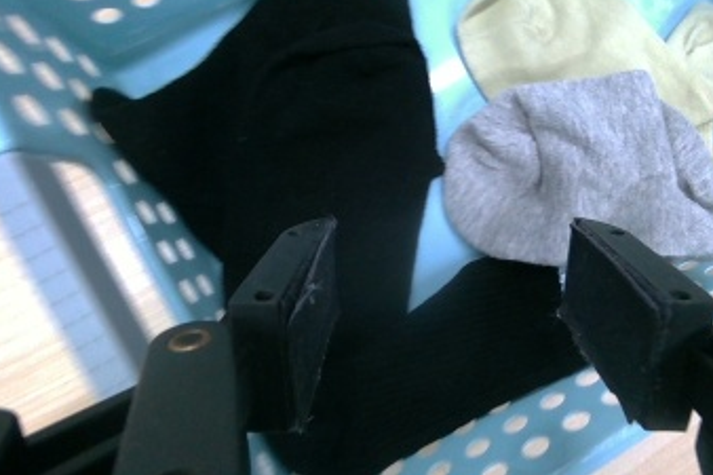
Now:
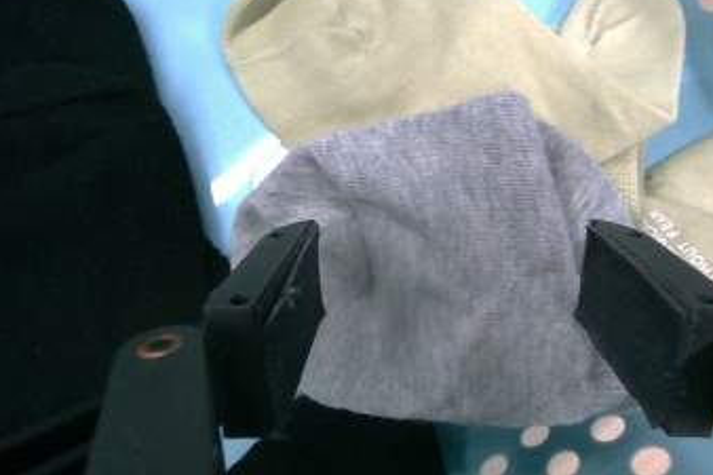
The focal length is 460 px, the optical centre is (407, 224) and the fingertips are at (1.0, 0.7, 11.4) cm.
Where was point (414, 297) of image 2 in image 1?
[577, 183]
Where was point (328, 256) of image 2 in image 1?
[512, 164]
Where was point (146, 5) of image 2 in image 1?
out of view
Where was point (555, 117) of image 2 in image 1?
[663, 95]
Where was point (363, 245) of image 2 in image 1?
[539, 156]
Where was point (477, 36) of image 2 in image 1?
[616, 40]
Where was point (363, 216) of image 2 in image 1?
[541, 138]
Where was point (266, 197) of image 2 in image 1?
[482, 119]
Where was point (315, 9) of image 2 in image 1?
[516, 11]
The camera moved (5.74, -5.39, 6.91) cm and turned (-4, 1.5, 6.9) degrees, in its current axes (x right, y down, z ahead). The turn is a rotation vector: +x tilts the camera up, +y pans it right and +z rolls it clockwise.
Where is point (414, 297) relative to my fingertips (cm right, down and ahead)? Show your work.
In image 1: (577, 183)
Lens distortion: small
With the camera's turn undone = (577, 183) rotated by (4, -1.5, -6.9) degrees = (557, 131)
Shift in y = 131 - 297 = -166 px
Pixels from centre = 131 - 224 = -93 px
Depth = (focal length * move down - pixels from centre * move ahead) / shift = (460 * (-5.39) - (-93) * 6.91) / (-166) = (-2479.4 - (-642.63)) / (-166) = -1836.77 / (-166) = 11.1 cm
Right of the camera = (x - centre x) * depth / focal length = (414 - 407) * 11.1 / 460 = 0.2 cm
Down from the camera = (y - centre y) * depth / focal length = (297 - 224) * 11.1 / 460 = 1.8 cm
Offset = (right, down, depth) - fingertips = (0.2, 1.8, 11.1) - (1.0, 0.7, 11.4) = (-0.8, 1.1, -0.3) cm
Is that point where the fingertips would close? yes
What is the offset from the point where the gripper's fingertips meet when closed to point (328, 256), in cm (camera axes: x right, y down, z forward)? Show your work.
In image 1: (512, 164)
Lens distortion: small
With the camera's turn undone = (512, 164) rotated by (4, -1.5, -6.9) degrees = (491, 120)
Shift in x = 491 - 328 = 163 px
Pixels from centre = 491 - 407 = 84 px
Depth = (focal length * move right - pixels from centre * move ahead) / shift = (460 * 5.74 - 84 * 6.91) / 163 = (2640.4 - 580.44) / 163 = 2059.96 / 163 = 12.6 cm
Right of the camera = (x - centre x) * depth / focal length = (328 - 407) * 12.6 / 460 = -2.2 cm
Down from the camera = (y - centre y) * depth / focal length = (256 - 224) * 12.6 / 460 = 0.9 cm
Offset = (right, down, depth) - fingertips = (-2.2, 0.9, 12.6) - (1.0, 0.7, 11.4) = (-3.2, 0.2, 1.2) cm
Is that point where the fingertips would close? maybe
